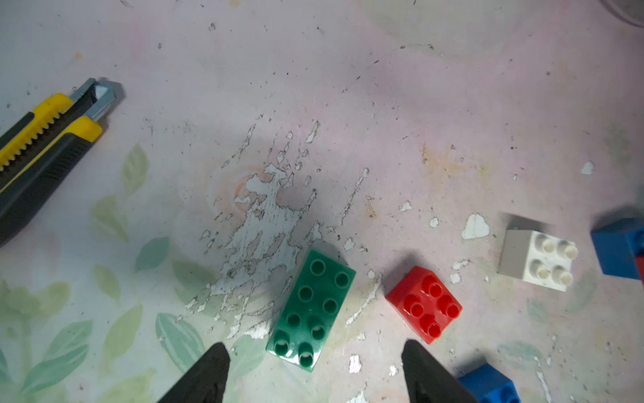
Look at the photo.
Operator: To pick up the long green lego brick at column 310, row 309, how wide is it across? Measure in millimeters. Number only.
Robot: 31
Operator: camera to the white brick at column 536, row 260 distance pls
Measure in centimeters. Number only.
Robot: 14.6
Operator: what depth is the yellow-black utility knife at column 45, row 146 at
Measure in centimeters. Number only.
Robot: 13.7
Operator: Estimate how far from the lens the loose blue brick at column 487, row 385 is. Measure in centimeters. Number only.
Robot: 14.8
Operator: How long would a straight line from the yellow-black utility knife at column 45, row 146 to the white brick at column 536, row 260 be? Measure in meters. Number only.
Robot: 0.313
